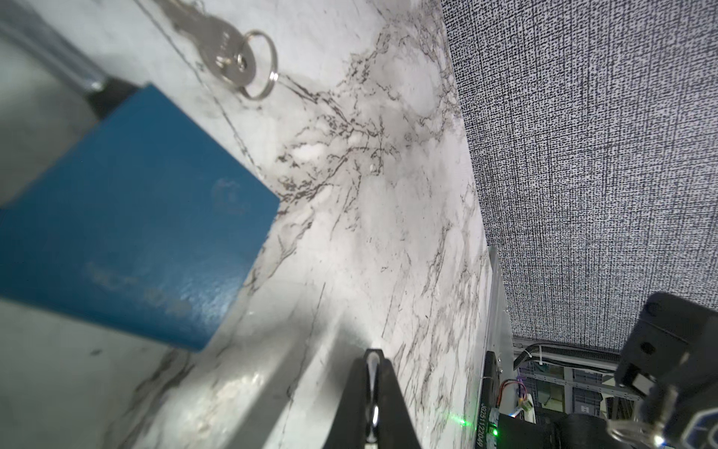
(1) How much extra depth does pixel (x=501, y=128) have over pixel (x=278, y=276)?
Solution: around 30.6 cm
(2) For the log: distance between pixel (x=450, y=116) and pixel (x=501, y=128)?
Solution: around 15.5 cm
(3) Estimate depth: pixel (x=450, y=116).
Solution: around 29.4 cm
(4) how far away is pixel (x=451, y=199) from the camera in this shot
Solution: around 27.9 cm
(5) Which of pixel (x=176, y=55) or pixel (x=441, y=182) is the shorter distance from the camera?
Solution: pixel (x=176, y=55)
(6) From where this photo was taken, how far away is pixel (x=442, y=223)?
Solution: around 25.0 cm
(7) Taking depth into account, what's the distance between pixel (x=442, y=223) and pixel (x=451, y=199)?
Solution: around 4.2 cm
